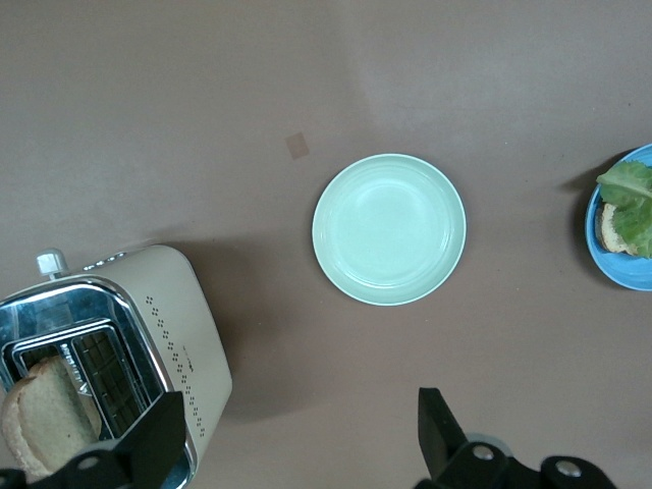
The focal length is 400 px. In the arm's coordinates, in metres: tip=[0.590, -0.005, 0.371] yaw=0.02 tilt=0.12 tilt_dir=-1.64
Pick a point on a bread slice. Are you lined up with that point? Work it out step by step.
Bread slice: pixel (51, 423)
Where the gripper would land: (324, 239)
Offset right in the image ≈ -0.252 m
Offset up in the image ≈ -0.135 m
Image right, in the arm's axes = (cos(yaw), sin(yaw)) = (cos(0.02), sin(0.02)) = (1.000, 0.020)
Image up, in the arm's axes = (-sin(yaw), cos(yaw)) = (-0.020, 1.000)
Move = offset right · image right + offset up · image up = -0.252 · (1.000, 0.020) + (-0.135) · (-0.020, 1.000) = (-0.249, -0.140) m
Target = tip + move = (0.590, -0.005) + (-0.249, -0.140) = (0.341, -0.145) m
Length of the move = √((-0.249)² + (-0.140)²) = 0.286 m
Lined up (within 0.02 m)? 0.286 ≥ 0.02, so no
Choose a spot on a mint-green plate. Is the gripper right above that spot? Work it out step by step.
Mint-green plate: pixel (390, 219)
Where the gripper would land: (324, 239)
Offset right in the image ≈ 0.088 m
Offset up in the image ≈ 0.023 m
Image right, in the arm's axes = (cos(yaw), sin(yaw)) = (cos(0.02), sin(0.02)) = (1.000, 0.020)
Image up, in the arm's axes = (-sin(yaw), cos(yaw)) = (-0.020, 1.000)
Move = offset right · image right + offset up · image up = 0.088 · (1.000, 0.020) + 0.023 · (-0.020, 1.000) = (0.088, 0.025) m
Target = tip + move = (0.590, -0.005) + (0.088, 0.025) = (0.678, 0.020) m
Length of the move = √(0.088² + 0.025²) = 0.091 m
Lined up (within 0.02 m)? 0.091 ≥ 0.02, so no
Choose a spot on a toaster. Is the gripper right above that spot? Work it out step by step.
Toaster: pixel (127, 320)
Where the gripper would land: (324, 239)
Offset right in the image ≈ -0.180 m
Offset up in the image ≈ -0.042 m
Image right, in the arm's axes = (cos(yaw), sin(yaw)) = (cos(0.02), sin(0.02)) = (1.000, 0.020)
Image up, in the arm's axes = (-sin(yaw), cos(yaw)) = (-0.020, 1.000)
Move = offset right · image right + offset up · image up = -0.180 · (1.000, 0.020) + (-0.042) · (-0.020, 1.000) = (-0.179, -0.046) m
Target = tip + move = (0.590, -0.005) + (-0.179, -0.046) = (0.411, -0.051) m
Length of the move = √((-0.179)² + (-0.046)²) = 0.185 m
Lined up (within 0.02 m)? 0.185 ≥ 0.02, so no
